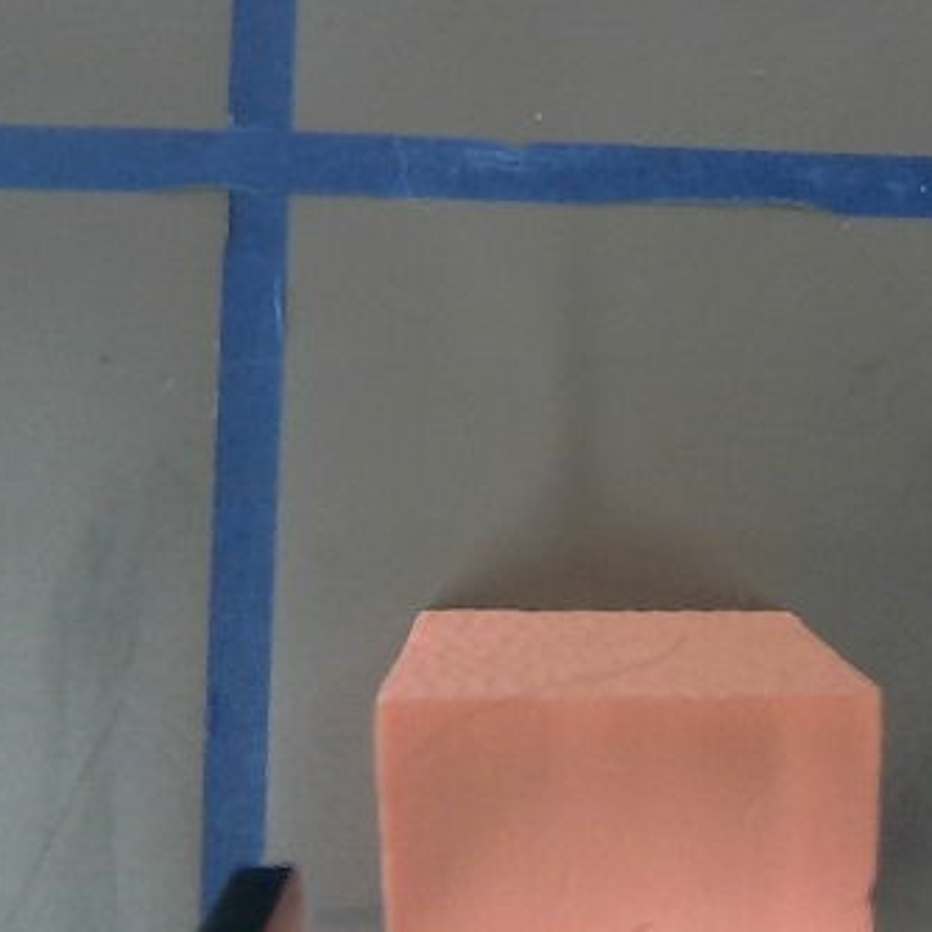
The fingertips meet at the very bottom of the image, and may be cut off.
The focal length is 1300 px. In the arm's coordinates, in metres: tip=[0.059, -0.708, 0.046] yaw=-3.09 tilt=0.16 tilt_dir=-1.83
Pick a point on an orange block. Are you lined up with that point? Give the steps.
Orange block: pixel (632, 796)
Going straight down, the gripper lands at: (688, 889)
Offset right in the picture ≈ -0.007 m
Offset up in the picture ≈ 0.014 m
Picture right, in the arm's axes = (cos(yaw), sin(yaw)) = (cos(-3.09), sin(-3.09)) = (-0.999, -0.052)
Picture up, in the arm's axes = (-sin(yaw), cos(yaw)) = (0.052, -0.999)
Move = offset right × picture right + offset up × picture up = -0.007 × (-0.999, -0.052) + 0.014 × (0.052, -0.999) = (0.008, -0.014) m
Target = tip + move = (0.059, -0.708) + (0.008, -0.014) = (0.067, -0.722) m
Length of the move = √(0.008² + (-0.014)²) = 0.016 m
Lined up (within 0.02 m)? 0.016 < 0.02, so yes
